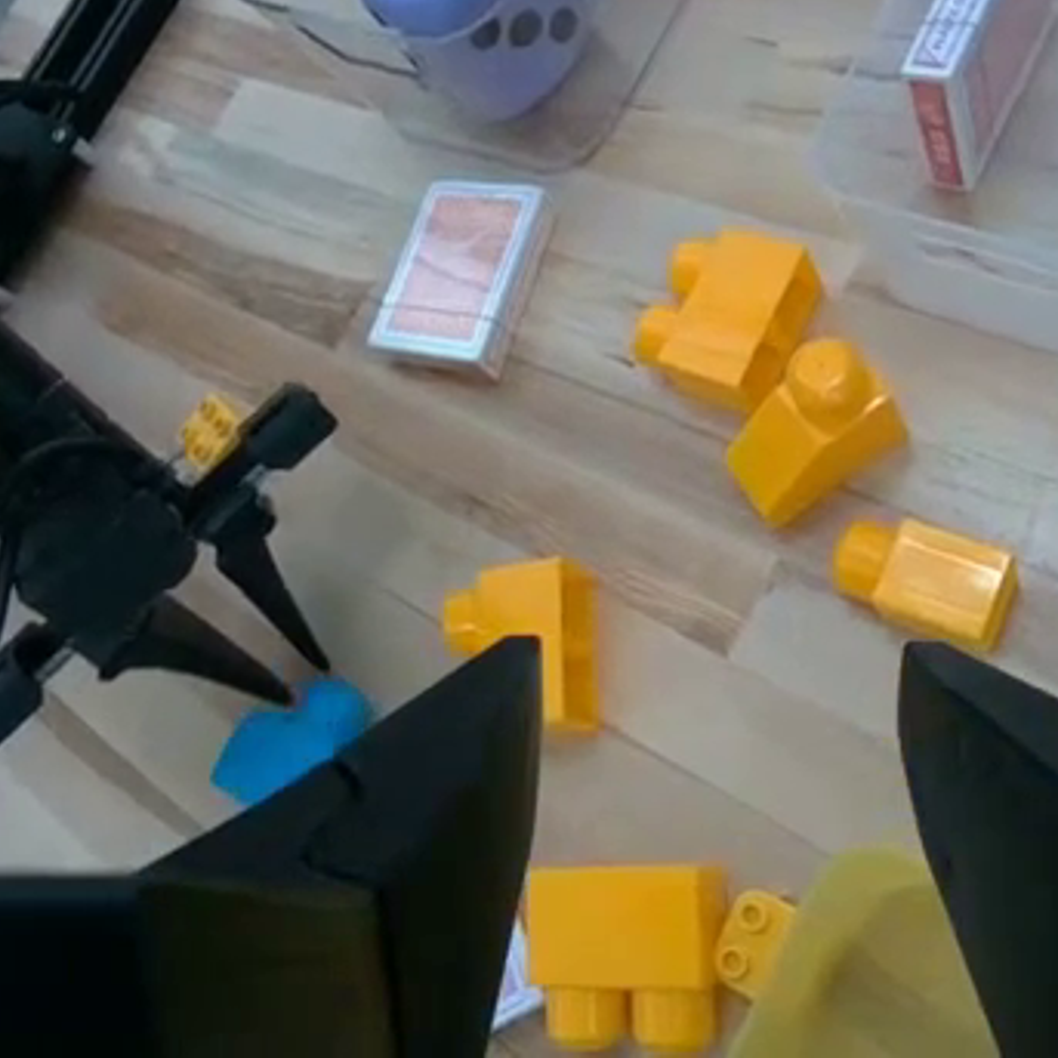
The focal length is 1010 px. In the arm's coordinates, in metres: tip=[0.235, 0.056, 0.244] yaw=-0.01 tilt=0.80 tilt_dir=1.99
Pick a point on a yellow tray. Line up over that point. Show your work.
Yellow tray: at (871, 994)
Spot straight below the gripper: (978, 810)
Offset right in the image ≈ -0.039 m
Offset up in the image ≈ -0.056 m
Image right, in the arm's axes = (cos(yaw), sin(yaw)) = (cos(-0.01), sin(-0.01)) = (1.000, -0.010)
Image up, in the arm's axes = (-sin(yaw), cos(yaw)) = (0.010, 1.000)
Move = offset right · image right + offset up · image up = -0.039 · (1.000, -0.010) + (-0.056) · (0.010, 1.000) = (-0.040, -0.056) m
Target = tip + move = (0.235, 0.056) + (-0.040, -0.056) = (0.195, 0.000) m
Distance to move = √((-0.040)² + (-0.056)²) = 0.069 m
Lined up before the move (within 0.02 m)? 0.069 ≥ 0.02, so no
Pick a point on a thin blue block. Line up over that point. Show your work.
Thin blue block: at (282, 744)
Spot straight below the gripper: (978, 810)
Offset right in the image ≈ -0.263 m
Offset up in the image ≈ 0.029 m
Image right, in the arm's axes = (cos(yaw), sin(yaw)) = (cos(-0.01), sin(-0.01)) = (1.000, -0.010)
Image up, in the arm's axes = (-sin(yaw), cos(yaw)) = (0.010, 1.000)
Move = offset right · image right + offset up · image up = -0.263 · (1.000, -0.010) + 0.029 · (0.010, 1.000) = (-0.263, 0.032) m
Target = tip + move = (0.235, 0.056) + (-0.263, 0.032) = (-0.028, 0.088) m
Distance to move = √((-0.263)² + 0.032²) = 0.265 m
Lined up before the move (within 0.02 m)? 0.265 ≥ 0.02, so no
